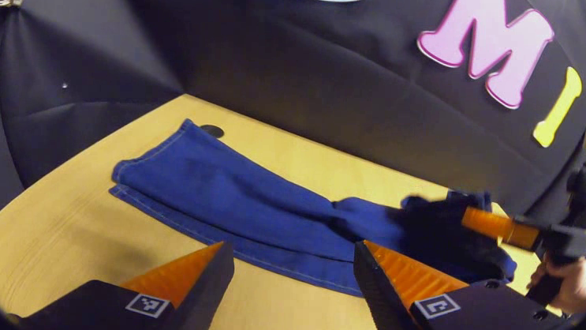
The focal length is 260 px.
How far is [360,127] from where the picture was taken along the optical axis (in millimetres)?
563

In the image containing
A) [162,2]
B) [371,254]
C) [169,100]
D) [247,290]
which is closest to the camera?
[371,254]

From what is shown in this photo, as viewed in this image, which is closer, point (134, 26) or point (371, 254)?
point (371, 254)

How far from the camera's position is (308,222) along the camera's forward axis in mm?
397

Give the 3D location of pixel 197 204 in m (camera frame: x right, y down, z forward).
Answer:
(-0.135, 0.066, 0.340)

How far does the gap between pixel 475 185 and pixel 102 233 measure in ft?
2.905

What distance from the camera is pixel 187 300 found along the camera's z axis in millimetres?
84

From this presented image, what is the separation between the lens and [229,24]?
0.420 metres

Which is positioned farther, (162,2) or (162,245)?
(162,2)

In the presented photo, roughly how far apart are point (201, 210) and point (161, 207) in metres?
0.058

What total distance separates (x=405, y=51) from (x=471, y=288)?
48.0 centimetres

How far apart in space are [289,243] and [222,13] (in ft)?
1.601

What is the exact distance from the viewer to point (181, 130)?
0.441m

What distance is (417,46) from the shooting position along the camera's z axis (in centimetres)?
39.8

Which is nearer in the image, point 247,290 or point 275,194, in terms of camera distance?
point 247,290

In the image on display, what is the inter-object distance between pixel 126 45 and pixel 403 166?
79.0 centimetres

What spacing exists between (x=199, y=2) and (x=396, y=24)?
396 millimetres

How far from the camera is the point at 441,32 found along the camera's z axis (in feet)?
1.204

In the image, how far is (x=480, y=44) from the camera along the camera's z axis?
361 mm

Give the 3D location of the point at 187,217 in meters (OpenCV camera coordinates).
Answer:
(-0.144, 0.086, 0.321)

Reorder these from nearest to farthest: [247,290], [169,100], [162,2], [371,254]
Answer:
1. [371,254]
2. [247,290]
3. [162,2]
4. [169,100]

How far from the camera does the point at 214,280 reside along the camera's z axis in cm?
11.2

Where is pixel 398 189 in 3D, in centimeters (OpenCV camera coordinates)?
(26.0, 7.4, 58.6)
